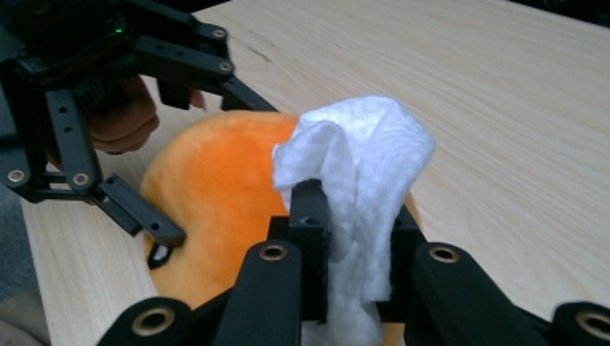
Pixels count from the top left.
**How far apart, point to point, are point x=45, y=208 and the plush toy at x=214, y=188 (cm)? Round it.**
22 cm

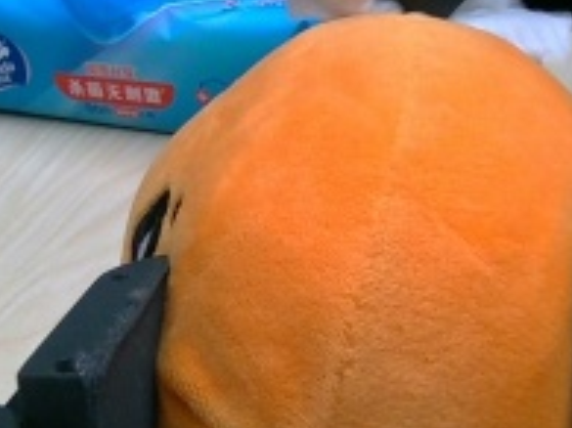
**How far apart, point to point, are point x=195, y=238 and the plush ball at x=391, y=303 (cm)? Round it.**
3 cm

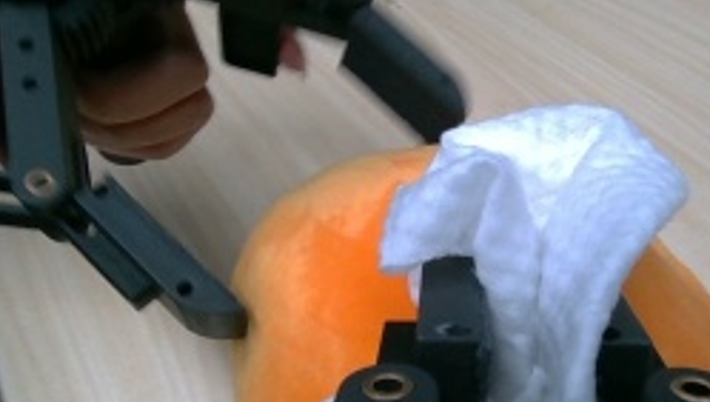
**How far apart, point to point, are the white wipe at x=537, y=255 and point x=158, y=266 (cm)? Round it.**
9 cm

